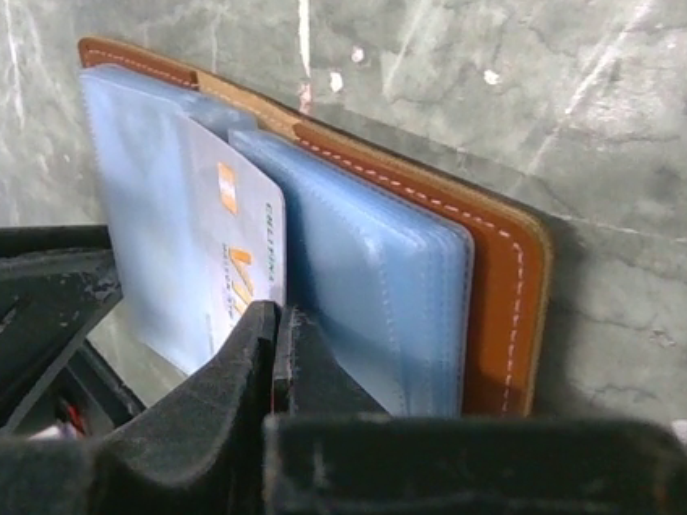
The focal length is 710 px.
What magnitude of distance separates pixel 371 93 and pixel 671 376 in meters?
0.066

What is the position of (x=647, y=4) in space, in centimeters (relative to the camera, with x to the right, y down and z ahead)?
(3.6, -3.0, 8.4)

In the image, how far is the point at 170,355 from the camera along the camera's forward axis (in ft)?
0.731

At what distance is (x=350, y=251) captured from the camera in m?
0.126

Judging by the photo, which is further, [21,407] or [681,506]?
[21,407]

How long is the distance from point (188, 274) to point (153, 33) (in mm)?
64

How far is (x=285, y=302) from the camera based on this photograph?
0.150 metres

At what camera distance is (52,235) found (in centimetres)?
23.2

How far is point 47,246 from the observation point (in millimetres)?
231

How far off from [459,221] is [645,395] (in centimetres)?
3.8

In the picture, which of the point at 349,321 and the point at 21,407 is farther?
the point at 21,407

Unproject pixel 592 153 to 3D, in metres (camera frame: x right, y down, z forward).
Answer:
(0.034, -0.014, 0.097)

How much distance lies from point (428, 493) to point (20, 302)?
209mm

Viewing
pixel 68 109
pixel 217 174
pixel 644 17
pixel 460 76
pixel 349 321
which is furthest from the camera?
pixel 68 109

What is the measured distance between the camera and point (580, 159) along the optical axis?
3.90 inches

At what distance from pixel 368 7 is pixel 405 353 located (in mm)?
60

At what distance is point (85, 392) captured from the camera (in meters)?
0.360

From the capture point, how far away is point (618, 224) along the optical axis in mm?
99

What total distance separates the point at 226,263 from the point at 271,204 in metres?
0.034

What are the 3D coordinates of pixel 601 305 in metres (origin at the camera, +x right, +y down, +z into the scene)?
(0.038, 0.007, 0.106)

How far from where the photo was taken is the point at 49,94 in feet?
0.845

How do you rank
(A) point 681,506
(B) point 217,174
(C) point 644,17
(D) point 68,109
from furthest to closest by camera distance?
(D) point 68,109 > (B) point 217,174 > (C) point 644,17 > (A) point 681,506

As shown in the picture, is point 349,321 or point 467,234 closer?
point 467,234
